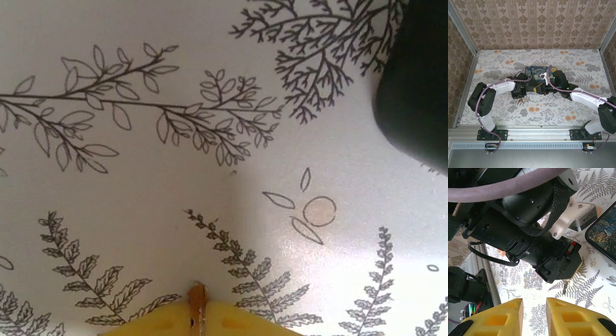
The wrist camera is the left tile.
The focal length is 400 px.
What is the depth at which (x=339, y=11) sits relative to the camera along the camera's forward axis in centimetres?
7.3

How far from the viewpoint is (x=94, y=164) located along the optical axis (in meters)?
0.076

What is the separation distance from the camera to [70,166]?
0.075 meters

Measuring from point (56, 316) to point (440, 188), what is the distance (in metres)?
0.089

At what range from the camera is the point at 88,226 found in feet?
0.263

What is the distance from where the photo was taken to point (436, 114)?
65 mm

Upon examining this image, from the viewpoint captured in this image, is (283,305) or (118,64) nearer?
(118,64)

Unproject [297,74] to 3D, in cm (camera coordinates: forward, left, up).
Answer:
(7.6, -1.4, 1.7)

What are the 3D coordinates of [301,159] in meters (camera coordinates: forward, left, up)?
(0.082, -0.016, 0.002)

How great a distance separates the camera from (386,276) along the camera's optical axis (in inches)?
3.78

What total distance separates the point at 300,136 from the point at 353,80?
14 mm

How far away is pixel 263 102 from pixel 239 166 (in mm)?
14

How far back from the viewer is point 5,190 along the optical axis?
0.245 ft

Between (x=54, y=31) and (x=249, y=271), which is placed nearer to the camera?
(x=54, y=31)

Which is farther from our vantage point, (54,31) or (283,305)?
(283,305)

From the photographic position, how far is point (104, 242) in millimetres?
82

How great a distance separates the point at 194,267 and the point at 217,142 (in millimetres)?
29

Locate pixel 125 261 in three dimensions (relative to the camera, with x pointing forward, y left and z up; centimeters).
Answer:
(8.4, 2.1, -2.0)

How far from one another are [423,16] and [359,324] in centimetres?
7.1

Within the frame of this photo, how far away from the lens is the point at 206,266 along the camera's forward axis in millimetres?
88

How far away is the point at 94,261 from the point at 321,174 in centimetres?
5.1
